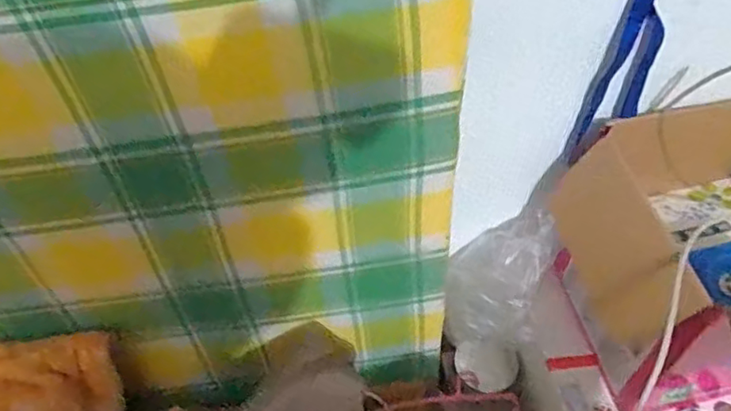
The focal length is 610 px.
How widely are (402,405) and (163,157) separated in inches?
14.11

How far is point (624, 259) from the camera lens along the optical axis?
1.382 feet

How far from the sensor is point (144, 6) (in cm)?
30.8

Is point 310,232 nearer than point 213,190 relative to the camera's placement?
No

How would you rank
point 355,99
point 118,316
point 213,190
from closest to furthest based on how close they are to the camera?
point 355,99, point 213,190, point 118,316

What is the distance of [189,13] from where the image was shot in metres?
0.313

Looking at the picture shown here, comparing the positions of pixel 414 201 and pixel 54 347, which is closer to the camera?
pixel 414 201

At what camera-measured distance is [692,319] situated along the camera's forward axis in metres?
0.379

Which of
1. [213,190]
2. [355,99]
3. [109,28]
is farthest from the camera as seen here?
[213,190]

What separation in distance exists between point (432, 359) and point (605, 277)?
20.2 centimetres

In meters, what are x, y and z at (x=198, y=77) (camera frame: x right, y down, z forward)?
(-0.093, -0.071, 0.338)

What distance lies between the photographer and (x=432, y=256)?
464mm

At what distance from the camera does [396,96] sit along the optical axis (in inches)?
13.95

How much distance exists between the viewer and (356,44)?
33.1 centimetres

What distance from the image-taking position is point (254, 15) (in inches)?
12.42

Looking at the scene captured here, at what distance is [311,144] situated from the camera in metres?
0.375

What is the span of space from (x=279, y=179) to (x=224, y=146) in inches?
1.69

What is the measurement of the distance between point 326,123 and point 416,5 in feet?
0.289

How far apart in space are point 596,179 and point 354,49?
0.745 ft

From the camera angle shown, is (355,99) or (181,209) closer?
(355,99)

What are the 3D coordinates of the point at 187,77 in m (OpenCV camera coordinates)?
(-0.099, -0.071, 0.339)

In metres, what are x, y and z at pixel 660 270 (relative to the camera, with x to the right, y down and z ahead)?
(0.195, 0.043, 0.401)

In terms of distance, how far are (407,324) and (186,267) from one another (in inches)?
7.59
